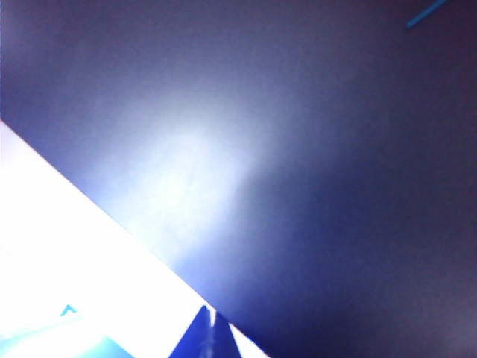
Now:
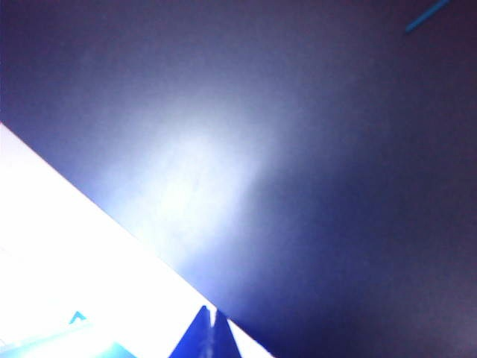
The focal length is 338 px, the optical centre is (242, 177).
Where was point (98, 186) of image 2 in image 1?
[92, 180]
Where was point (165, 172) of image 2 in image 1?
[160, 166]
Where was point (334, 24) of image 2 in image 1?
[334, 19]
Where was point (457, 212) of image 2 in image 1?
[454, 212]
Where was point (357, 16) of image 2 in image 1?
[357, 12]
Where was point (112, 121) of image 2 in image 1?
[107, 114]
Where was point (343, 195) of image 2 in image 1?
[340, 192]
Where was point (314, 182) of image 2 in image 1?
[311, 179]
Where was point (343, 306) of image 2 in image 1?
[338, 304]
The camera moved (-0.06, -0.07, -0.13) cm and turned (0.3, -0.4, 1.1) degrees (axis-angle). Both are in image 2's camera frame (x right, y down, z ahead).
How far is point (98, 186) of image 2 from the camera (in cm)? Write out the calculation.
Same point in image 1: (92, 180)
Lens distortion: small
With the camera's turn undone = (92, 180) rotated by (-0.3, 0.4, -1.1) degrees = (95, 185)
Parallax in x = 95 − 98 = -3 px, too small to triangulate
Depth by eye ≈ 10.4 cm
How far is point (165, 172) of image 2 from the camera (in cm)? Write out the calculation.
Same point in image 1: (160, 166)
Lens distortion: small
With the camera's turn undone = (160, 166) rotated by (-0.3, 0.4, -1.1) degrees = (162, 169)
Parallax in x = 162 − 165 = -3 px, too small to triangulate
Depth by eye ≈ 9.9 cm
